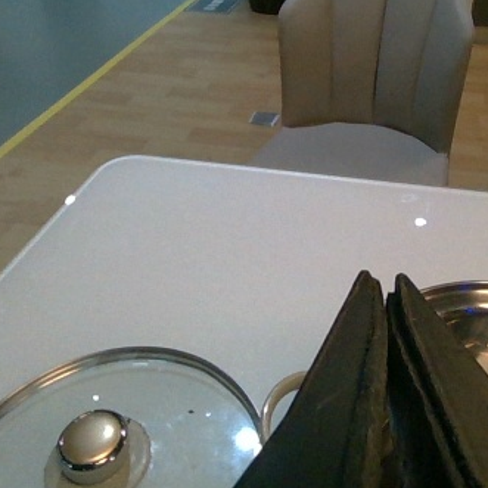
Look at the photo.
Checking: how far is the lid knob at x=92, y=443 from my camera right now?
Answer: 38.2 cm.
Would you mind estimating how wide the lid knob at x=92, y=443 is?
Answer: 4.3 cm.
